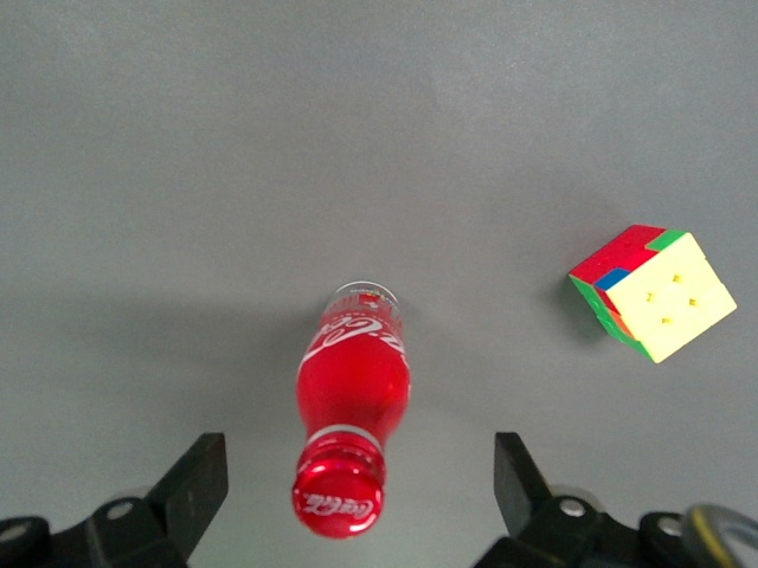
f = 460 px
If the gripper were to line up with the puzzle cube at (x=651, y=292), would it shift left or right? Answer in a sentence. To reach the puzzle cube at (x=651, y=292), the hand has to go right.
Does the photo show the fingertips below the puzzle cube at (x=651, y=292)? Yes.
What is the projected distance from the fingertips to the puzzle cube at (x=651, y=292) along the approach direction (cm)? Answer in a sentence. Moving straight along its axis, the tool tip reaches the level of the puzzle cube at (x=651, y=292) after 11.5 centimetres.
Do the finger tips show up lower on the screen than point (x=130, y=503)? No.
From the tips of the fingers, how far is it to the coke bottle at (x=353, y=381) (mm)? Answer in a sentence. Measured at the fingertips, my distance to the coke bottle at (x=353, y=381) is 28 millimetres.
